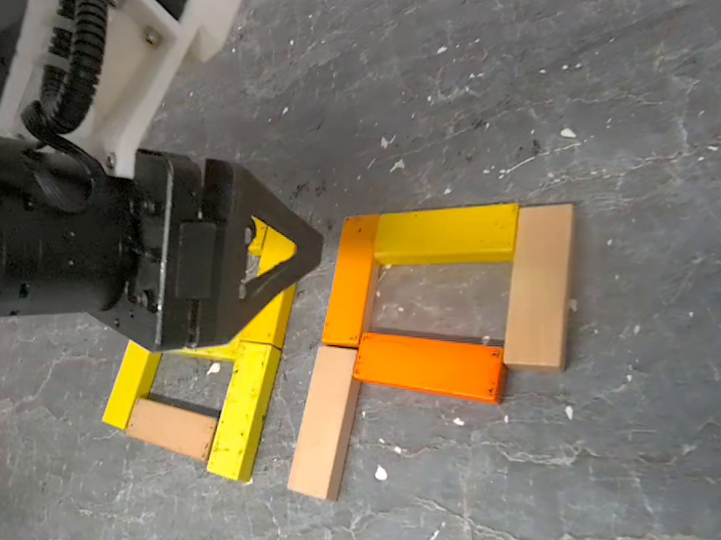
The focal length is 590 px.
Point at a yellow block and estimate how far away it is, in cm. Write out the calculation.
Pixel: (463, 234)
Opposite edges: (376, 236), (517, 232)
Apparent size = sqrt((517 - 376)^2 + (236 - 232)^2) = 141 px
Real size ≈ 9.0 cm
Depth = focal length * real size / apparent size = 590 * 9.0 / 141 = 37.7 cm
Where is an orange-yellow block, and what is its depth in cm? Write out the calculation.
Pixel: (446, 369)
Opposite edges: (357, 355), (503, 376)
Apparent size = sqrt((503 - 357)^2 + (376 - 355)^2) = 148 px
Real size ≈ 9.0 cm
Depth = focal length * real size / apparent size = 590 * 9.0 / 148 = 35.9 cm
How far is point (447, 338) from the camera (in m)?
0.361
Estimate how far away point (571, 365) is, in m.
0.318
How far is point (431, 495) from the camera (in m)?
0.337
